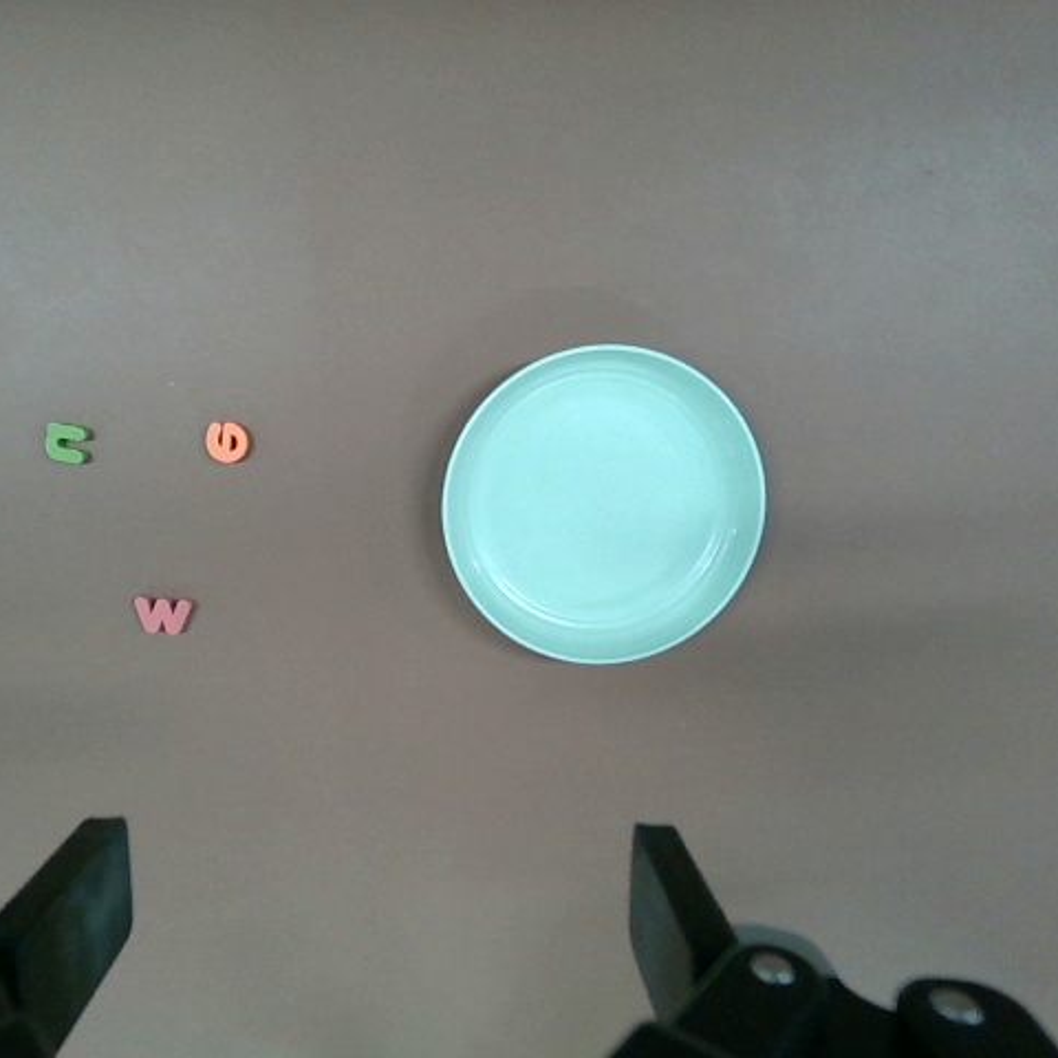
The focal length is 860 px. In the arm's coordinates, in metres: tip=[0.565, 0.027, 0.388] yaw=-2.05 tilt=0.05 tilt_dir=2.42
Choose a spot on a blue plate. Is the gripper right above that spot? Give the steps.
Blue plate: pixel (602, 486)
Where the gripper would land: (427, 528)
Error right in the picture ≈ 0.111 m
Error up in the picture ≈ 0.026 m
Picture right, in the arm's axes = (cos(yaw), sin(yaw)) = (cos(-2.05), sin(-2.05)) = (-0.461, -0.887)
Picture up, in the arm's axes = (-sin(yaw), cos(yaw)) = (0.887, -0.461)
Move = error right * picture right + error up * picture up = 0.111 * (-0.461, -0.887) + 0.026 * (0.887, -0.461) = (-0.028, -0.110) m
New position = tip + move = (0.565, 0.027) + (-0.028, -0.110) = (0.537, -0.083) m
Length of the move = sqrt((-0.028)^2 + (-0.110)^2) = 0.114 m
Lined up (within 0.02 m)? 0.114 >= 0.02, so no
